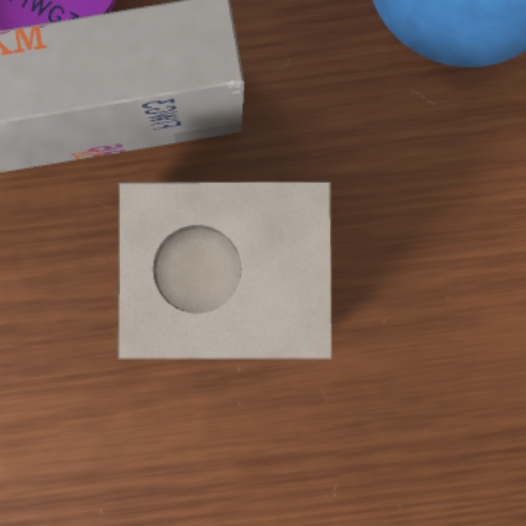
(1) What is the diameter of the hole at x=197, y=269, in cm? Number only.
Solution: 3
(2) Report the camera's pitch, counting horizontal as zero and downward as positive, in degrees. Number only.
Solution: 86
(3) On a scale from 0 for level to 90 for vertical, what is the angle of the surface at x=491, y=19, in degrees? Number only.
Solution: 90
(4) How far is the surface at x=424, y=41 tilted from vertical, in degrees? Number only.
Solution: 0
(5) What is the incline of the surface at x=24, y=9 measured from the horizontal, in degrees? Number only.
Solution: 0
